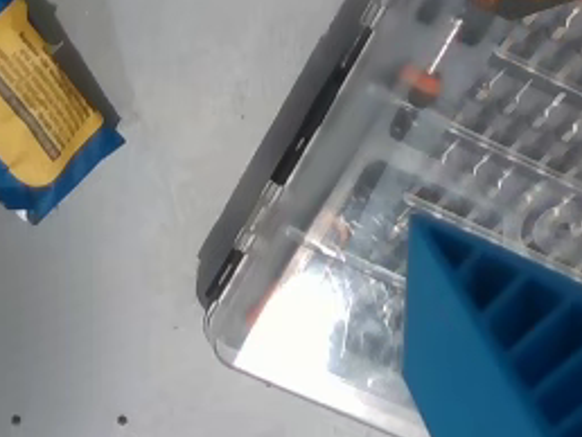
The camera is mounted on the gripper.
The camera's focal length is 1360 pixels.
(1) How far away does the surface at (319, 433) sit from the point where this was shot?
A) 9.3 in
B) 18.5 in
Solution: B)
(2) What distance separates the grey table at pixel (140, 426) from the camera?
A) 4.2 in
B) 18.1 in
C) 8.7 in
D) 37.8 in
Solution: B)
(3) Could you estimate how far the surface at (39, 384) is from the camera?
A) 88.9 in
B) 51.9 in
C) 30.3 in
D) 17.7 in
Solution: D)
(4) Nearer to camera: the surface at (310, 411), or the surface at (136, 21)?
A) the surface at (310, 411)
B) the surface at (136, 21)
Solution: B)
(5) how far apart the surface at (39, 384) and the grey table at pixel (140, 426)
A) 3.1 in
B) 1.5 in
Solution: B)
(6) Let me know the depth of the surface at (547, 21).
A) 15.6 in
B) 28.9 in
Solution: A)
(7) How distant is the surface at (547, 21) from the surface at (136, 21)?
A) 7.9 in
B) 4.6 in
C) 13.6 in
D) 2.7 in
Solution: B)
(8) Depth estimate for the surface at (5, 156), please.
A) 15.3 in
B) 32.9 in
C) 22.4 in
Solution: A)
